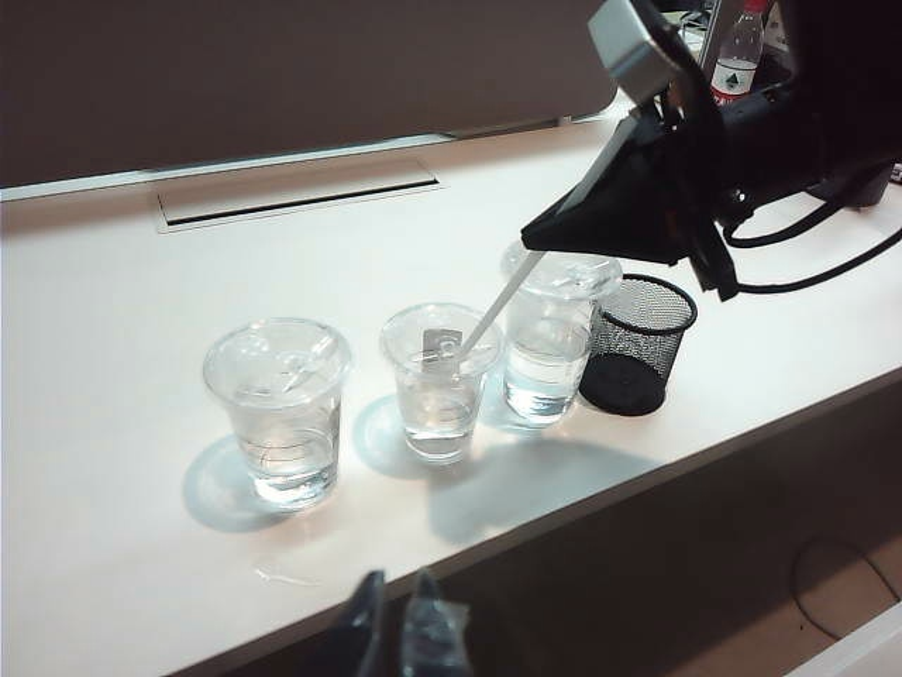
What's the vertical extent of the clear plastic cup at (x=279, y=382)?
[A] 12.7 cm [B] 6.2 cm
A
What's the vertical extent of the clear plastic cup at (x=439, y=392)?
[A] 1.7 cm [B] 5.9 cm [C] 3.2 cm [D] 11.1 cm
D
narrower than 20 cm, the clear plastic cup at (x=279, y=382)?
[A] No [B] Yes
B
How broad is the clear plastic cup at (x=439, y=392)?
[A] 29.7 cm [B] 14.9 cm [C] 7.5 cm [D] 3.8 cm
C
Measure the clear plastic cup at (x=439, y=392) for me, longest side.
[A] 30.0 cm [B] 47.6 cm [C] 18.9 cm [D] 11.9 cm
D
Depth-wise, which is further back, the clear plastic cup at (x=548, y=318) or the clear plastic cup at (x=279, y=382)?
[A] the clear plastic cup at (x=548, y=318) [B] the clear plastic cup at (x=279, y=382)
A
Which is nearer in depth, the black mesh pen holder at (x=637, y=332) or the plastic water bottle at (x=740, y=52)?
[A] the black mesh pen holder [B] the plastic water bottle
A
